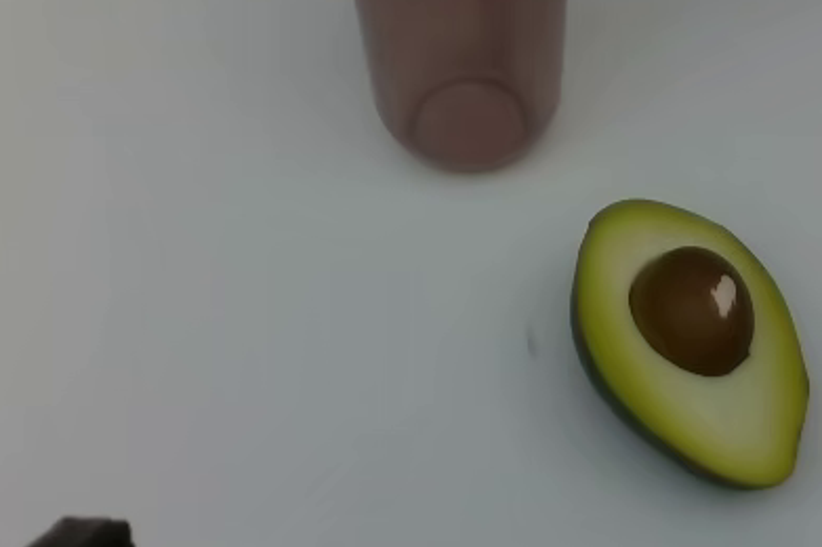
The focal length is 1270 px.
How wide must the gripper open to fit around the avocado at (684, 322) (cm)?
8.6
